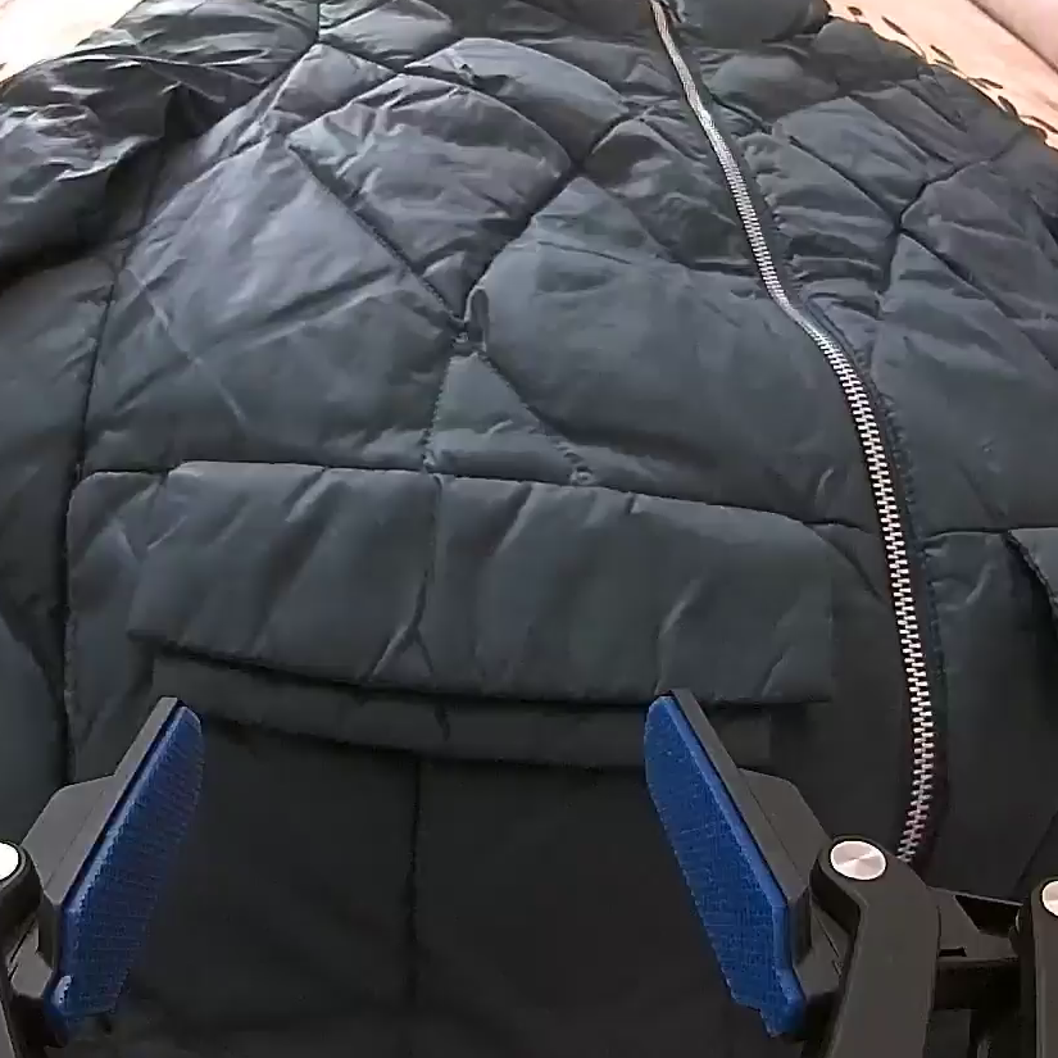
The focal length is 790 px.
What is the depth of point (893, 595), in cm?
16.6
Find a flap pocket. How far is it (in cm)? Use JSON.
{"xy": [450, 605], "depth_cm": 14.9}
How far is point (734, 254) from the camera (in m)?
0.244
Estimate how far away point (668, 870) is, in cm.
14.3
